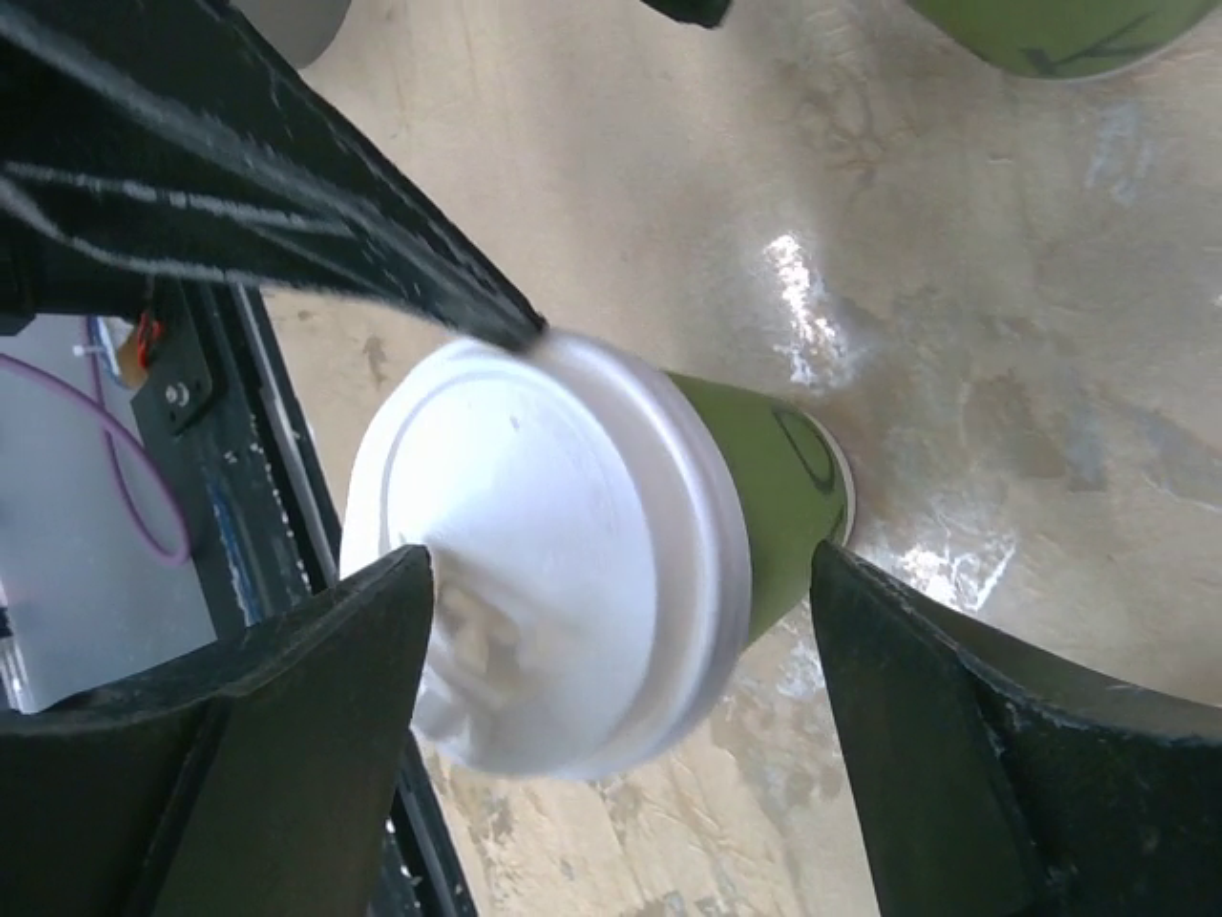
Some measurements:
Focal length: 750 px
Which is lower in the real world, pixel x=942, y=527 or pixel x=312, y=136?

pixel x=942, y=527

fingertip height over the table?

approximately 99 millimeters

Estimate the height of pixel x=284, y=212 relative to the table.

approximately 151 millimeters

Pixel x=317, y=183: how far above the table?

approximately 156 millimeters

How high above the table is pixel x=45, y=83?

approximately 173 millimeters

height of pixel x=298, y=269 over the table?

approximately 140 millimeters

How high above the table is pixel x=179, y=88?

approximately 172 millimeters

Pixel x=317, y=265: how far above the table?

approximately 138 millimeters

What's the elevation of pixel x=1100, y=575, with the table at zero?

approximately 0 millimeters

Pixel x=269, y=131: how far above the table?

approximately 162 millimeters

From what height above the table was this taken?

approximately 217 millimeters

